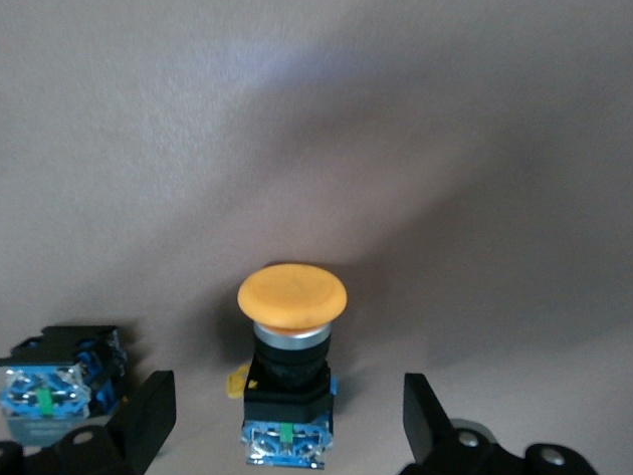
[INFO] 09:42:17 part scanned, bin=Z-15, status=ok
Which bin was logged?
The logged bin was Z-15.
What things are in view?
A mushroom-shaped push button, another switch-like part with a clear blue section, and two gripper fingers are on or above a plain grey surface.
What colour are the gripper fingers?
The gripper fingers are black.
What's the z-distance of point (204, 207) from the camera in inches?
6.0
How big is the depth gap between point (180, 413) and point (167, 416) in inches?
1.7
If I'm looking through this camera, how far away is the orange-yellow-capped button at (288, 364) in inches?
5.6
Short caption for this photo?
Push button between gripper fingers
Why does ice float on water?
Ice floats because it is less dense than liquid water.
